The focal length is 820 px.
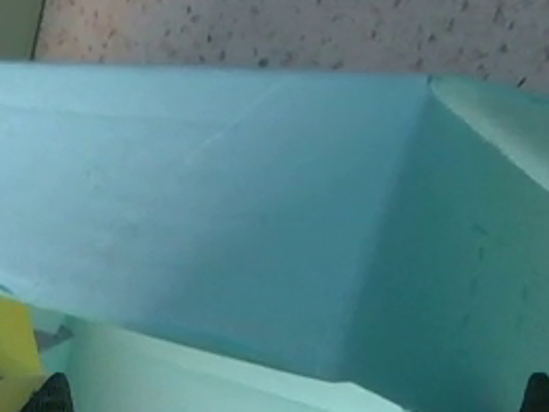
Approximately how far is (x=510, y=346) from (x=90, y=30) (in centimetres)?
20.7

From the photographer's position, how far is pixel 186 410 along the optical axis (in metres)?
0.228

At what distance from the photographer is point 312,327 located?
0.085 m

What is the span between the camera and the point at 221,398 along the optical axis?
0.223m

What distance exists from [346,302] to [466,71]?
131mm

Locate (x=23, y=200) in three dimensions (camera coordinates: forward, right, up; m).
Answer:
(0.120, -0.037, 0.001)

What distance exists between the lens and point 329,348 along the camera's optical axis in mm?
83

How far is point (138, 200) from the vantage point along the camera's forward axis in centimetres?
10.7

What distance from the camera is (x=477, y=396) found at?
0.327ft

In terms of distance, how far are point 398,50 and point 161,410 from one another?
11.8cm

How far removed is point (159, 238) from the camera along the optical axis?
102 mm

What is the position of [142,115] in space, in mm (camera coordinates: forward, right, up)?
(114, -18, 13)

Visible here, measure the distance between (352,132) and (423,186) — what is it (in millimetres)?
10

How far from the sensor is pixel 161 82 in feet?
0.377

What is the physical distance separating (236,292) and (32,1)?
8.79 inches

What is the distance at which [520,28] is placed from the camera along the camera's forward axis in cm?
19.5

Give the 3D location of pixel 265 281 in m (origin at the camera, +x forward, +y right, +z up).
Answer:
(0.091, -0.001, -0.008)
